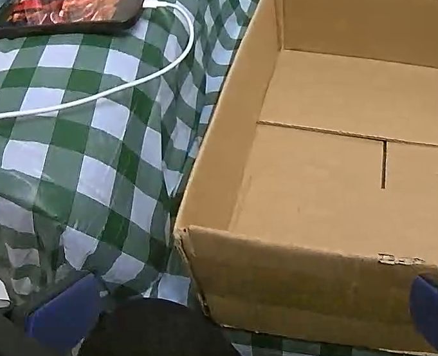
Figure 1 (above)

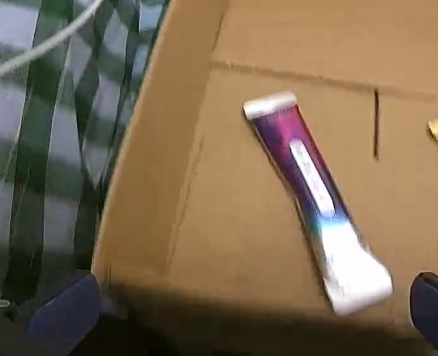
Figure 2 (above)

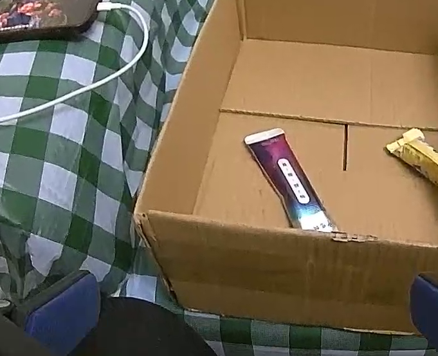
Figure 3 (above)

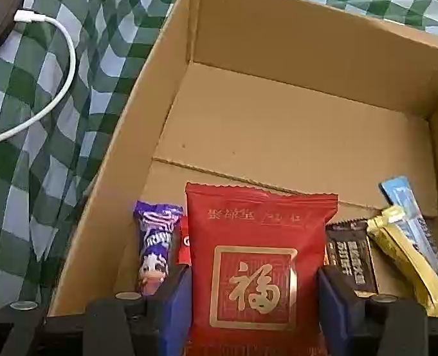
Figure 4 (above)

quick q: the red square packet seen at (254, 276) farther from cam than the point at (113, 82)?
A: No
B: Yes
A
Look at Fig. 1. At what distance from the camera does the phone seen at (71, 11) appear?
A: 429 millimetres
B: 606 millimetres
A
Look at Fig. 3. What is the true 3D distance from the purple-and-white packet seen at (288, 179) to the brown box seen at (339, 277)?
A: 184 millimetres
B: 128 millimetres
B
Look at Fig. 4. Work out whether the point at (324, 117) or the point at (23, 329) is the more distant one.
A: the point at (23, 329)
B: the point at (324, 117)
B
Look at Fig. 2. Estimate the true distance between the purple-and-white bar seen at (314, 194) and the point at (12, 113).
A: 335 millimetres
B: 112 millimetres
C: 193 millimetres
C
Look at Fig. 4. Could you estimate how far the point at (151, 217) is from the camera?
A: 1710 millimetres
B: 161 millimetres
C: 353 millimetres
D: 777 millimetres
C
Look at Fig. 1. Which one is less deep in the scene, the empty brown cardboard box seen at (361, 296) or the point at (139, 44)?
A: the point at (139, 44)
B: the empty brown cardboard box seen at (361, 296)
B
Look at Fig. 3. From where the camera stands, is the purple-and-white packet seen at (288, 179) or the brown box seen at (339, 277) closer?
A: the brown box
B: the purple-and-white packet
A
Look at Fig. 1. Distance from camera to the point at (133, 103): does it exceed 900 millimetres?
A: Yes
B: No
B
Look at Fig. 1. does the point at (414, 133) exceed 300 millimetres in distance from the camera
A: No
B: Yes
B
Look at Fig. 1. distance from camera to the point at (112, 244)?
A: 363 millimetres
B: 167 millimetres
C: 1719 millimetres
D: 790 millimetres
A
